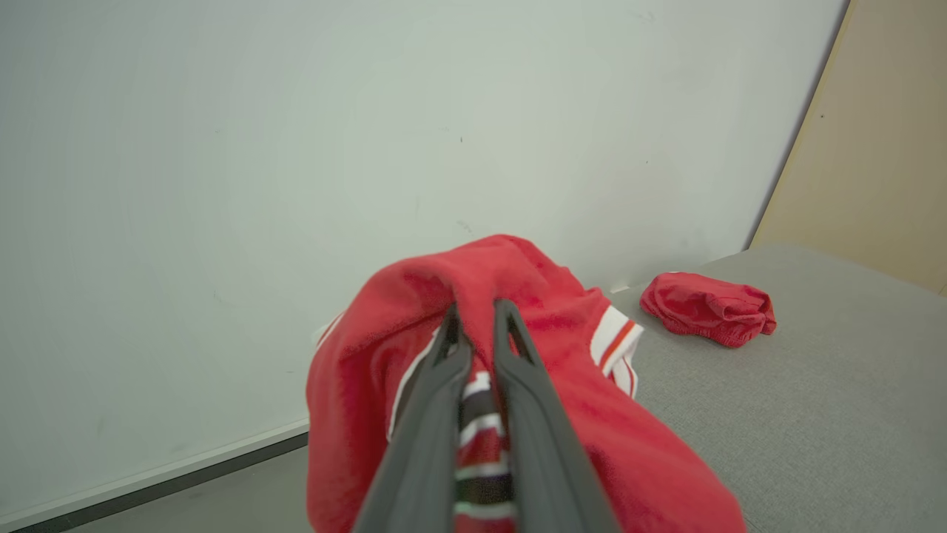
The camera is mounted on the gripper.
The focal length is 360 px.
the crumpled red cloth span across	8.9 centimetres.
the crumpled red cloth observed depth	53.0 centimetres.
